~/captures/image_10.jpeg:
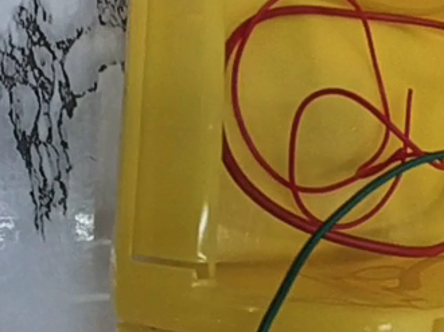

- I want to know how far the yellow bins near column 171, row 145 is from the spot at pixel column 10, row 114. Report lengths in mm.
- 59 mm
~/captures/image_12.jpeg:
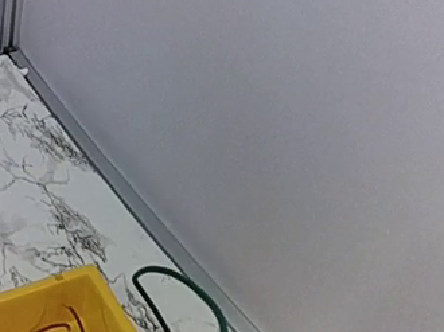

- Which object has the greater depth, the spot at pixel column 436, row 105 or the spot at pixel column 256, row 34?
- the spot at pixel column 256, row 34
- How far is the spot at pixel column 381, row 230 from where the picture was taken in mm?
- 349 mm
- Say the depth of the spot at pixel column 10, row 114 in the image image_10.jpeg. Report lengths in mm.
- 129 mm
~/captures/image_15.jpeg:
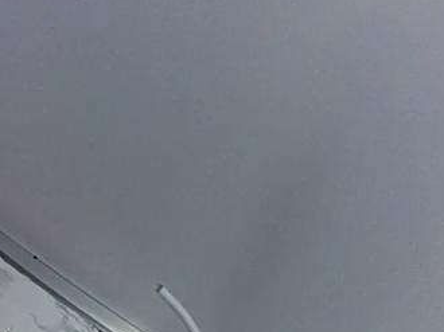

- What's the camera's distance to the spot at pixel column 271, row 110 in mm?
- 315 mm
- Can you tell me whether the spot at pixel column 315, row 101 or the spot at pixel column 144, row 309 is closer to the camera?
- the spot at pixel column 315, row 101
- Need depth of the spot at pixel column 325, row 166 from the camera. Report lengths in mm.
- 319 mm
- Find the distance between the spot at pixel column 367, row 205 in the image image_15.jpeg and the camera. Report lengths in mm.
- 320 mm
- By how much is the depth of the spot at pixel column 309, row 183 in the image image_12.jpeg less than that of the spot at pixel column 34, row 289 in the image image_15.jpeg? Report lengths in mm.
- 76 mm
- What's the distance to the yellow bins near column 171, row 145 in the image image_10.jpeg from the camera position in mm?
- 104 mm
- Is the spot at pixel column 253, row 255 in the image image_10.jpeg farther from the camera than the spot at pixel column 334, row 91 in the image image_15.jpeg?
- no
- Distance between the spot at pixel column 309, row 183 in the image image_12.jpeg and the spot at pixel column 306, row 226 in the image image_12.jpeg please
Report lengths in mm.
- 41 mm
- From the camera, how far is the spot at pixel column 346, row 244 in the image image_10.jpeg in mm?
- 158 mm
